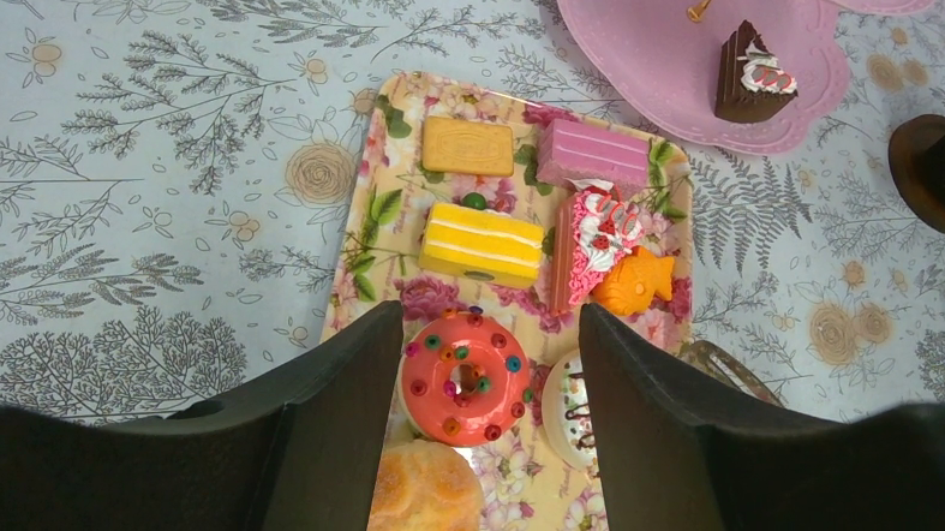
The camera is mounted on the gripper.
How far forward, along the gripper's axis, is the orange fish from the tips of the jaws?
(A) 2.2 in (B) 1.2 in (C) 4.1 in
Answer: (C)
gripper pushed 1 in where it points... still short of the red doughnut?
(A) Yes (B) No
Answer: (A)
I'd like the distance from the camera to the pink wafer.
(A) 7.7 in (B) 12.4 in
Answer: (B)
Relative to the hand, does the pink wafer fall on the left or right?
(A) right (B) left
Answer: (A)
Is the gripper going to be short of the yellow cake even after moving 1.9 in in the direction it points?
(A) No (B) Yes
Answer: (B)
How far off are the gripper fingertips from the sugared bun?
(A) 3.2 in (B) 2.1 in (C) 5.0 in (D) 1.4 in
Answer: (C)
